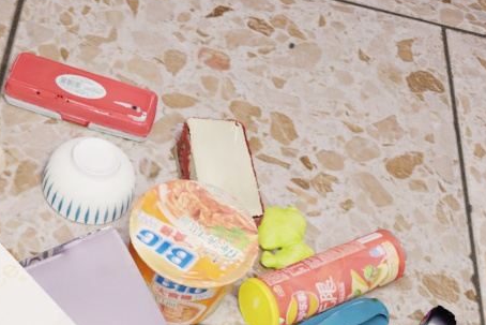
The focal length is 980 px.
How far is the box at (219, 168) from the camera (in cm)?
125.1
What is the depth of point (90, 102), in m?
1.283
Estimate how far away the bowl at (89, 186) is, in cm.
121.3
